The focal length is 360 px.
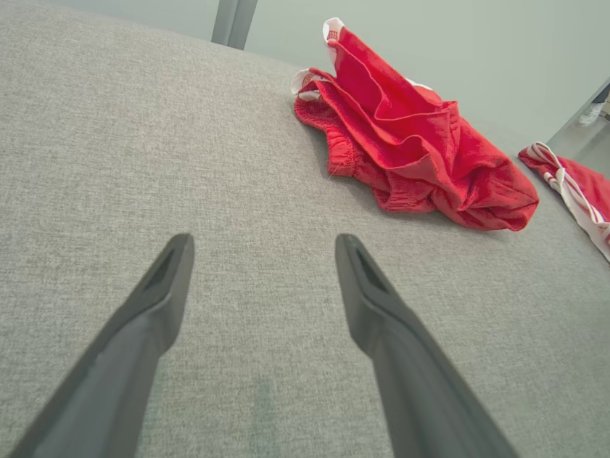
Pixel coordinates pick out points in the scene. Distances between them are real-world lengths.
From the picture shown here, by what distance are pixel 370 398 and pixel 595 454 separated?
0.145m

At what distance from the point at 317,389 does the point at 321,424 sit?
0.045ft

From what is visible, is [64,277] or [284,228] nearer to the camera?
[64,277]

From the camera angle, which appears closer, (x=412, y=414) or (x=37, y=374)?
(x=412, y=414)

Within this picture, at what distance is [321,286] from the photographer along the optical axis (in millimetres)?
188

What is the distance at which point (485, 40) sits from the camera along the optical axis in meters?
0.803

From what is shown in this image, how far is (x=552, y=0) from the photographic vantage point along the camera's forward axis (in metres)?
0.777

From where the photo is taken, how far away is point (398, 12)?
0.705m

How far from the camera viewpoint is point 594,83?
0.958m

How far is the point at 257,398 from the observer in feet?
0.463

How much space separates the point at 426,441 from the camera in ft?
0.211

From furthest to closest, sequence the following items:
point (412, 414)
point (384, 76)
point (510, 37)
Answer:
point (510, 37) → point (384, 76) → point (412, 414)

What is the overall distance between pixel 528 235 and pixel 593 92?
93.0 centimetres

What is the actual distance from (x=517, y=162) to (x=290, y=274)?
37.8 cm

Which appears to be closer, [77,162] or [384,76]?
[77,162]

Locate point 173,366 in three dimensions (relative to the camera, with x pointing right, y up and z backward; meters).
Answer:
(-0.051, -0.054, -0.133)

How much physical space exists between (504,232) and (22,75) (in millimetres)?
368

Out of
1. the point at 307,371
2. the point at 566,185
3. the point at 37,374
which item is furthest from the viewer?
the point at 566,185

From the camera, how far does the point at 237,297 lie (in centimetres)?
16.2

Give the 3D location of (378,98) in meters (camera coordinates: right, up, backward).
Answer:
(0.050, 0.089, -0.248)

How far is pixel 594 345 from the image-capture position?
265 mm

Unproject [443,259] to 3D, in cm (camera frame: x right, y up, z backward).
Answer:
(9.1, -2.0, -24.9)

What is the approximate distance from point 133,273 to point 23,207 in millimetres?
59
